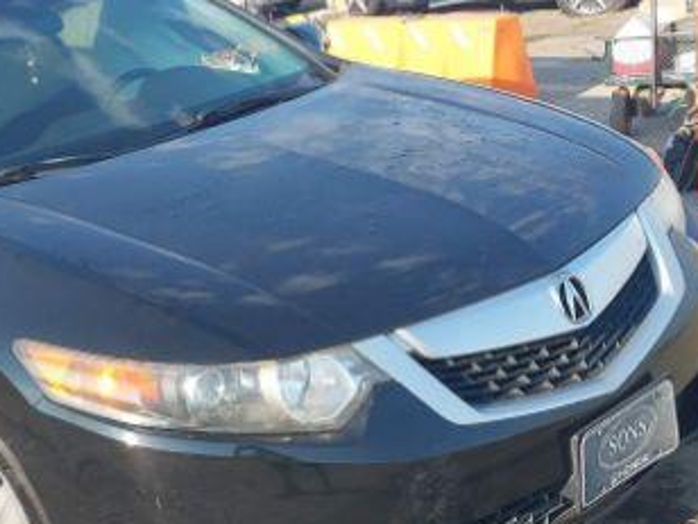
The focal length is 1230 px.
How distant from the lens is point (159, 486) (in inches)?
97.0

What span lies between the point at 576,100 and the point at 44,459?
6339mm

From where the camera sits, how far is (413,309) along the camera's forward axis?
256cm

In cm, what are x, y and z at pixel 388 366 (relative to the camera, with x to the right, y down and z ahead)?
(8, 21, 249)

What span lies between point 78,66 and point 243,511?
1.81m

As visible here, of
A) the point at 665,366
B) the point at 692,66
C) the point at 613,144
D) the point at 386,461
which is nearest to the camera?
the point at 386,461

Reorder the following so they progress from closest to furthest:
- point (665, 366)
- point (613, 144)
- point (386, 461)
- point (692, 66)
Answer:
point (386, 461) < point (665, 366) < point (613, 144) < point (692, 66)

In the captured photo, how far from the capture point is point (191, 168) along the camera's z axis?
322 cm

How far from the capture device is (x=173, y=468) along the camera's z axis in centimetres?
245

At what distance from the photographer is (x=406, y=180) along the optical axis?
10.2ft

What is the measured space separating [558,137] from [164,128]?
3.64 ft

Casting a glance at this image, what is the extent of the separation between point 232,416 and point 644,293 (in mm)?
1129

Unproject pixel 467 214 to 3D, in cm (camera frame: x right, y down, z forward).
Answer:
(27, -11, 290)

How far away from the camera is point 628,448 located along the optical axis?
2.86 m

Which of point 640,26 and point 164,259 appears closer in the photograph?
point 164,259

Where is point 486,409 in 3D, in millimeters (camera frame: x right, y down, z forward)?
(277, 302, 2547)

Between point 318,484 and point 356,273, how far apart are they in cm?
48

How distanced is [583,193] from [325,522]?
3.71 ft

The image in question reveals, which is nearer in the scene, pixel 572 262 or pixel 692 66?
pixel 572 262

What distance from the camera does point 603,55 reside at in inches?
385

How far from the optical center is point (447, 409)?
250cm

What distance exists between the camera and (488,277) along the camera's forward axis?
2.67 m

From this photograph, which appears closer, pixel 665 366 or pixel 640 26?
pixel 665 366
